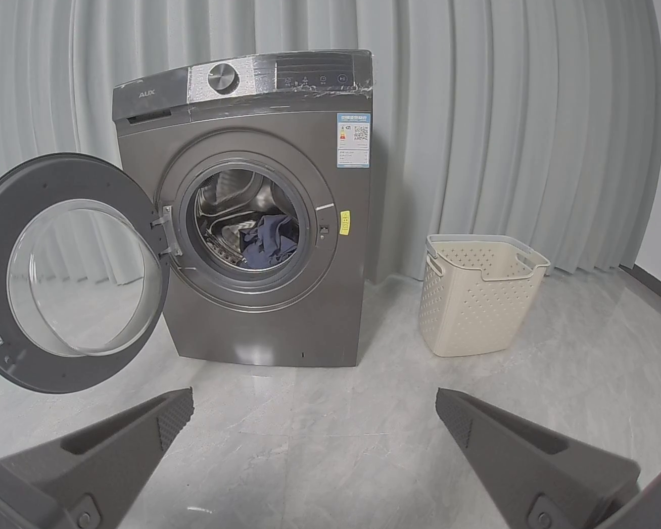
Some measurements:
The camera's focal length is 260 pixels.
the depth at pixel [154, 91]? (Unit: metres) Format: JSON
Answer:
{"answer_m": 0.421}
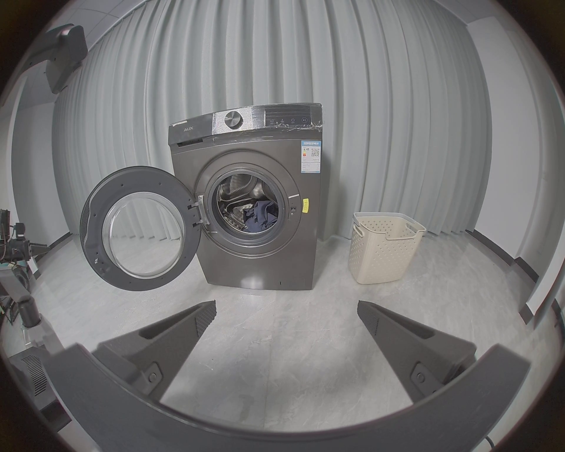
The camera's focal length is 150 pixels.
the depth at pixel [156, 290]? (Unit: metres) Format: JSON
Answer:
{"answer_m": 0.738}
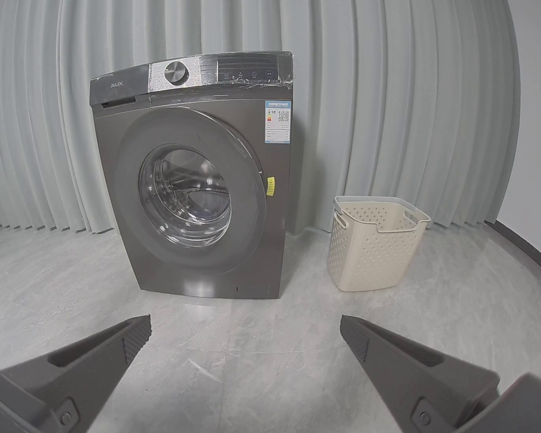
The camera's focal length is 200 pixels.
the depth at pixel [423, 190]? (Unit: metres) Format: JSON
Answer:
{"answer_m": 1.257}
